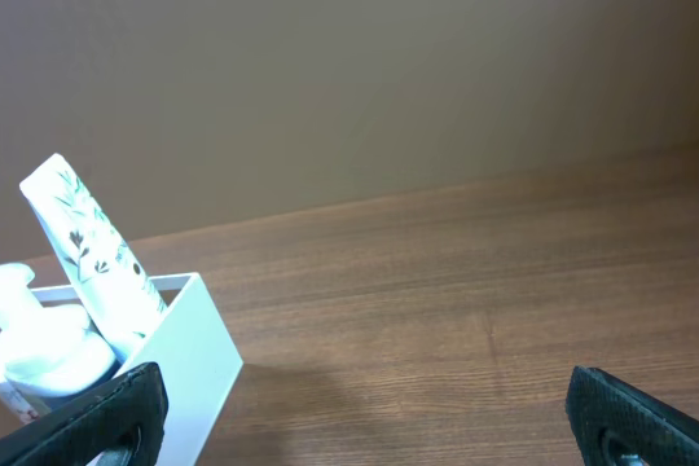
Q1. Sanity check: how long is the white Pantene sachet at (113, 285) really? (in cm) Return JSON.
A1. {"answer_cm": 12.3}

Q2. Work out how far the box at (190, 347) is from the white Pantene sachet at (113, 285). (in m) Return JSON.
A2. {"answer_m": 0.073}

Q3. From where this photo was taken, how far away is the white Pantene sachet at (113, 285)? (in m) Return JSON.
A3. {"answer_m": 0.271}

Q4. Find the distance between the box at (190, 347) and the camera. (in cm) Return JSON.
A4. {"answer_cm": 31.1}

